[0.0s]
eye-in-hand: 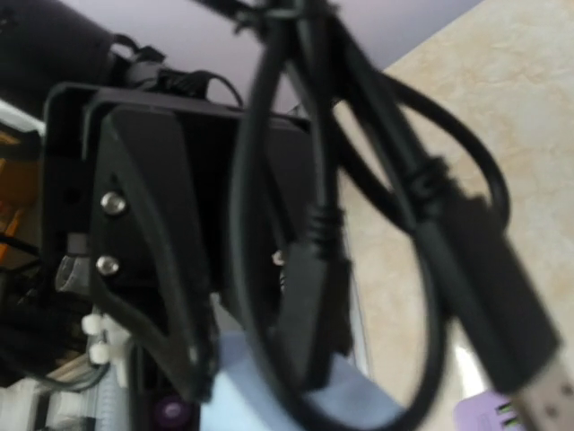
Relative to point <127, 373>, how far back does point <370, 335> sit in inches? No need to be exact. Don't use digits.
Eight inches.

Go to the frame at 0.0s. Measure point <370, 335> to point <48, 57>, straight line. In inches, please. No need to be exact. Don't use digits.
Thirteen inches.

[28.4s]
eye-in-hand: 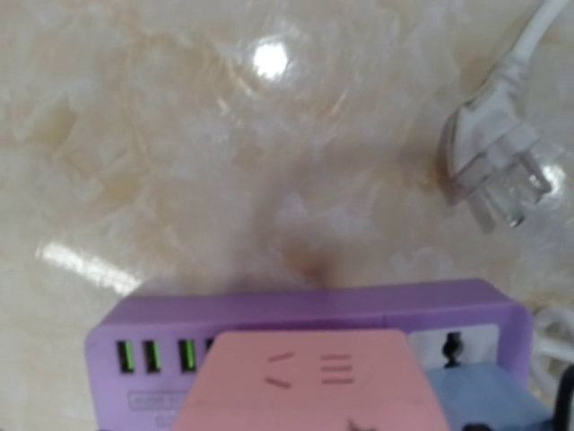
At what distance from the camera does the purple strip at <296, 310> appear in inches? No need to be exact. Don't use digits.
Six inches.

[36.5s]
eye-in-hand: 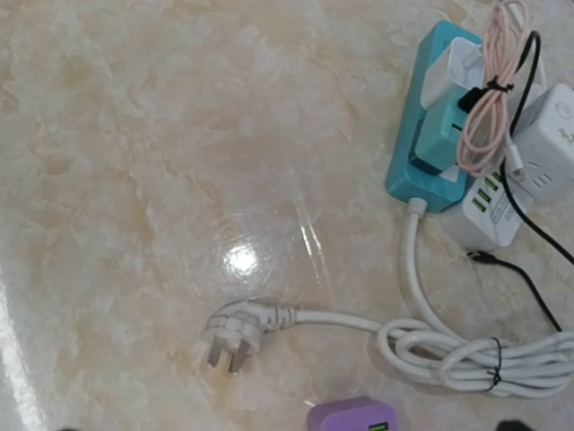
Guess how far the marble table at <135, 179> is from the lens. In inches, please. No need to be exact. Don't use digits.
Twelve inches.

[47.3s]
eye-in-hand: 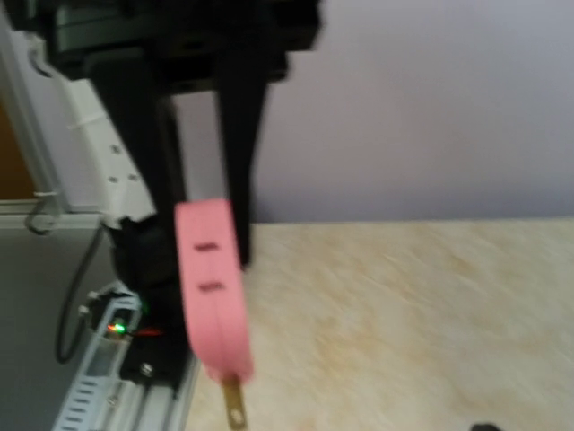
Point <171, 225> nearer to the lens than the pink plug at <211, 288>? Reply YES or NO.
NO.

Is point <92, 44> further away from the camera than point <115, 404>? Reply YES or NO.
NO.

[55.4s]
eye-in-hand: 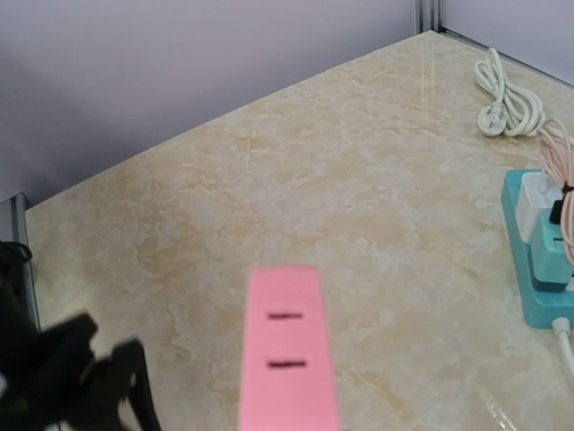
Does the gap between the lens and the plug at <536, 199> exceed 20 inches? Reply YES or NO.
NO.

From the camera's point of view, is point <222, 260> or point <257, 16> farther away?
Point <257, 16>.

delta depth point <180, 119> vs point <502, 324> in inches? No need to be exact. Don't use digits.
Thirteen inches.

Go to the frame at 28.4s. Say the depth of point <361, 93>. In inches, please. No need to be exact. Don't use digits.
Seven inches.

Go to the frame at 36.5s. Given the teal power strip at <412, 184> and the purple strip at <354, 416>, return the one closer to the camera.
The purple strip.

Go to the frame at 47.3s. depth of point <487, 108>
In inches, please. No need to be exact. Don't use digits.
Twenty-three inches.

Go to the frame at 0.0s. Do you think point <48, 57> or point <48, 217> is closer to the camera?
Point <48, 217>.

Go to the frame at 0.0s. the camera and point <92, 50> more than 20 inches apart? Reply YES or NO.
NO.

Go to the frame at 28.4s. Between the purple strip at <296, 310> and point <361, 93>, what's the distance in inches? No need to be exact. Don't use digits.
Three inches.

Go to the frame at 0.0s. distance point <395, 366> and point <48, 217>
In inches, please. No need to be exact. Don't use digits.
Twelve inches.

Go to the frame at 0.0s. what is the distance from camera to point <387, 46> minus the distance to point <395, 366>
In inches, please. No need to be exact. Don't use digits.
Seven inches.

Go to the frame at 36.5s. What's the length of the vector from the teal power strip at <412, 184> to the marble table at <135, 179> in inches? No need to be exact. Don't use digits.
Seven inches.

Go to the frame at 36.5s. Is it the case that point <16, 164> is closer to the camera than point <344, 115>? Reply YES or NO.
YES.

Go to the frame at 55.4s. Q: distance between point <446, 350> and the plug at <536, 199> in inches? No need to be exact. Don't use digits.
Five inches.

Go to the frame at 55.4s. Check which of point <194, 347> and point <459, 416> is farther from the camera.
Point <194, 347>.

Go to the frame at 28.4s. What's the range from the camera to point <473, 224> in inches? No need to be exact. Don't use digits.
Seven inches.

